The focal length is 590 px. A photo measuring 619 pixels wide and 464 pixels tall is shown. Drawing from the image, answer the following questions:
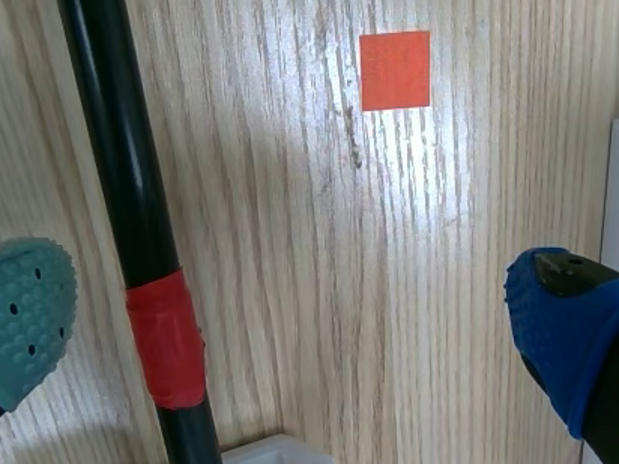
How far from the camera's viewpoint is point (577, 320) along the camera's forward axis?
0.089 metres

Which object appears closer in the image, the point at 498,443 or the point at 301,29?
the point at 301,29

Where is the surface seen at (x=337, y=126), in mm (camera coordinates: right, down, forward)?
(7, -27, 151)

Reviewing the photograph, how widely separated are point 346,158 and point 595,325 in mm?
83

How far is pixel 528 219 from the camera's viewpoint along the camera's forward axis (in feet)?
0.603

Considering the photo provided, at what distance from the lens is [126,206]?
116 mm

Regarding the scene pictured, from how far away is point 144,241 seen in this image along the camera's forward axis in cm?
11.8

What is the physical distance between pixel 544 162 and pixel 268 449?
120 millimetres

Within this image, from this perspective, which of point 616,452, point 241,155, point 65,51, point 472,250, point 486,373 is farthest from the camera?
point 486,373

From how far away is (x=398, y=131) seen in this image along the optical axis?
0.157 m

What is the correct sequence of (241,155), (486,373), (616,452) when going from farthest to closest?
(486,373) > (241,155) > (616,452)

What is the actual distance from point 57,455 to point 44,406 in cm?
1.6

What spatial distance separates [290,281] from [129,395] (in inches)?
2.02

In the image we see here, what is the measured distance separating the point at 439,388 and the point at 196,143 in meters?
0.115

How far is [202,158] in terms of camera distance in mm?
141

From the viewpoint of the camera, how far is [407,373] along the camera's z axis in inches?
7.36

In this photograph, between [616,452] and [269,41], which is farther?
[269,41]

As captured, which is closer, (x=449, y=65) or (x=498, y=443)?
(x=449, y=65)

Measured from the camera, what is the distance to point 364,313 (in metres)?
0.173

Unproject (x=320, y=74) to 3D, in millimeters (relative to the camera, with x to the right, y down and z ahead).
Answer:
(3, -39, 145)

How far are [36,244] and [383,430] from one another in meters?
0.129

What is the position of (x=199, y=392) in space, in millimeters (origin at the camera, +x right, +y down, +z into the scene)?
(-24, 35, 129)

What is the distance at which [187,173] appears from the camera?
141mm
